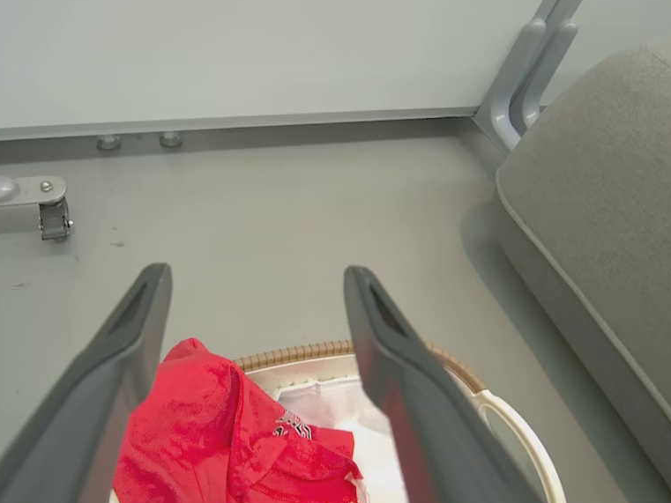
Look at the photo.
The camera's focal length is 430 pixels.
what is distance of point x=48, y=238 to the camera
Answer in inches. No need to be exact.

19 in from the camera.

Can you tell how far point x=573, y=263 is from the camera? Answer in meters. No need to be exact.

Close to 0.54 m.

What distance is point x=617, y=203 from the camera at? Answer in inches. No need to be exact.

Point x=617, y=203 sits about 19 in away.

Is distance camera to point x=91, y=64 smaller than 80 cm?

Yes.

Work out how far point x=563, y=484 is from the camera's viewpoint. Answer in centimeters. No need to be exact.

Maybe 52 cm.

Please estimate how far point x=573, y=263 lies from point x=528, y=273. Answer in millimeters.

I'd say 80 mm.

